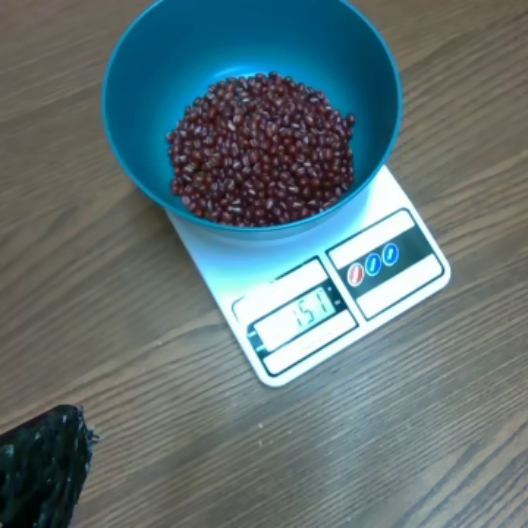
**Question:** how far is the bowl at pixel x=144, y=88 away from the gripper tips
**Answer:** 27.0 cm

**Question:** Please say distance from gripper finger tip until the beans.
**Answer:** 24.3 cm

